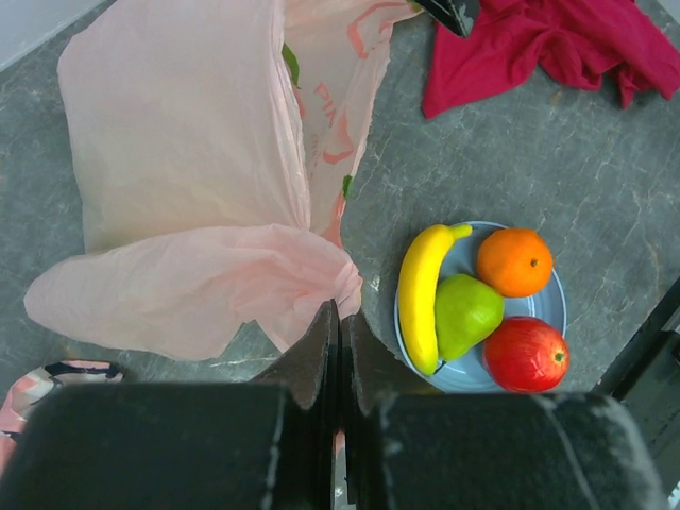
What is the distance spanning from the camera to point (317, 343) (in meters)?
0.102

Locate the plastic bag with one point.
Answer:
[181, 138]

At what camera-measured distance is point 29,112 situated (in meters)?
0.424

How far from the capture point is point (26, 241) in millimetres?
410

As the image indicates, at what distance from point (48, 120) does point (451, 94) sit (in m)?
0.443

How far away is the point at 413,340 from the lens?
0.416 metres

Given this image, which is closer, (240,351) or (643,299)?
(240,351)

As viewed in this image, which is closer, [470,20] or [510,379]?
[470,20]

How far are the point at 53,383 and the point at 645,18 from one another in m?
0.785

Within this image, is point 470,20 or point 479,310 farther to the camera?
point 479,310

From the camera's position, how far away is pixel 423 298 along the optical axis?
0.407m

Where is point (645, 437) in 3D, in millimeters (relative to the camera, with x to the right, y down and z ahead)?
(353, 213, 486)

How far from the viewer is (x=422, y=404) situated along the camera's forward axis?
0.033 metres

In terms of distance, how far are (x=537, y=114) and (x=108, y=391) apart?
22.97 inches

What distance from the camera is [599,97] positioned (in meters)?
0.538

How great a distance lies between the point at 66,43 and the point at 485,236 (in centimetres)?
50.0

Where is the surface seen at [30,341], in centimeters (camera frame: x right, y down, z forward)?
(-30.7, 8.3, 40.0)

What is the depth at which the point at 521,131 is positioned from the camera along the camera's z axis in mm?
514
